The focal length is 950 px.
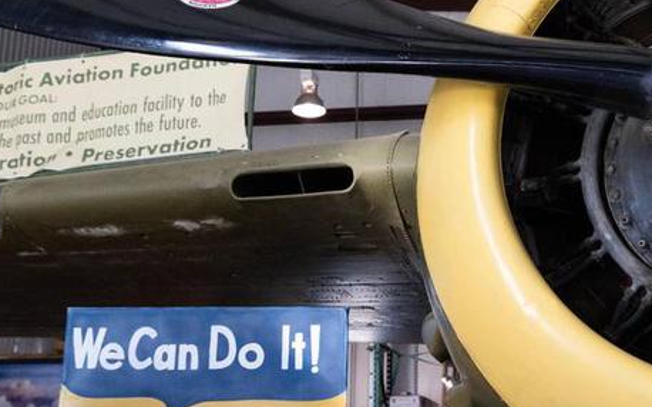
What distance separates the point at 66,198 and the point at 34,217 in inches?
6.3

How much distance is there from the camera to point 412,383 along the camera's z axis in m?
18.3

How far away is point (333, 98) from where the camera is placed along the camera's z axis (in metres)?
16.3

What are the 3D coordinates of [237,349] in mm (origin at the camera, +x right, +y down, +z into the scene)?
(-170, 281, 1856)

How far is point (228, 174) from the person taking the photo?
280 cm

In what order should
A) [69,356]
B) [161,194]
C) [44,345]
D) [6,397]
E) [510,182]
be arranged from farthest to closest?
1. [44,345]
2. [6,397]
3. [161,194]
4. [510,182]
5. [69,356]

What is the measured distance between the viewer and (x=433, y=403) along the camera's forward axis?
1313 cm

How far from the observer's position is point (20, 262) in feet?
12.0

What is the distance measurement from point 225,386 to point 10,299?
9.93 ft

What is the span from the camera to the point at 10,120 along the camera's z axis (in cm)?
398

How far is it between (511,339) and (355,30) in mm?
788

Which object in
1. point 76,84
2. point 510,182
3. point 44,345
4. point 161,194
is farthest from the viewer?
point 44,345

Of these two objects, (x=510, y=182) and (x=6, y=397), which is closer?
(x=510, y=182)

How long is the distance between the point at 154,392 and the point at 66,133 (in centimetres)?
204

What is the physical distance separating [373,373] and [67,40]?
937cm

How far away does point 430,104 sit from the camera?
2139 millimetres

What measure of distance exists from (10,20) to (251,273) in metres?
1.69

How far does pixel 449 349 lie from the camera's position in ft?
6.93

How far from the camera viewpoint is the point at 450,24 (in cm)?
215

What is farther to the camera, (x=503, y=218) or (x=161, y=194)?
(x=161, y=194)

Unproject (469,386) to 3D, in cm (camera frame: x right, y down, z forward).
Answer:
(32, 41, 209)

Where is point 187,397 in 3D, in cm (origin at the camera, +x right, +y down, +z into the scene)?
(-26, 37, 183)
